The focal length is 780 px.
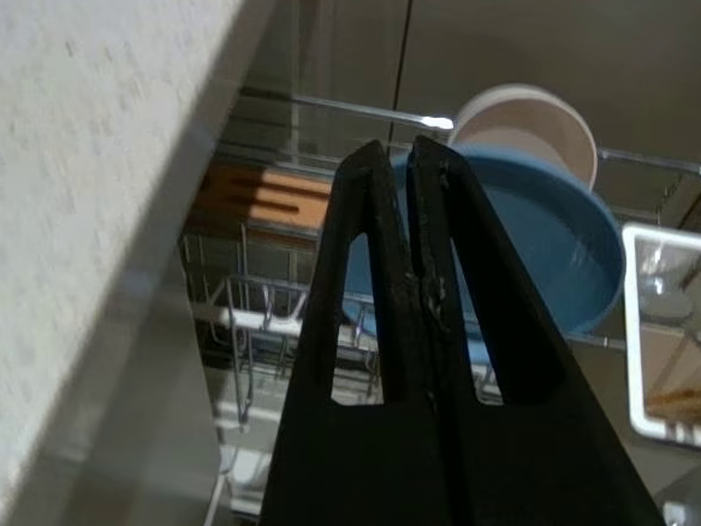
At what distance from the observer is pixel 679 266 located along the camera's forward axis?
1.891 ft

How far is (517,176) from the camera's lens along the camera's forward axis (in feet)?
1.578

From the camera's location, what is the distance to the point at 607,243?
479mm

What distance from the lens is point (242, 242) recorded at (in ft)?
1.835
